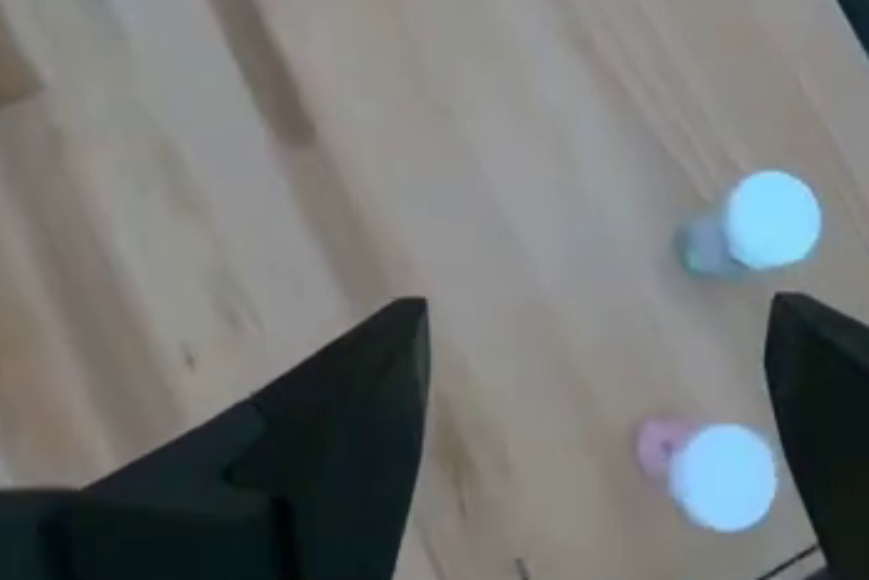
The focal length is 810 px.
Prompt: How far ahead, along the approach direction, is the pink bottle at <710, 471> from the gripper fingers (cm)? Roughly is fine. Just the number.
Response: 7

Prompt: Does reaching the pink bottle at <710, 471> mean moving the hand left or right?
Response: right

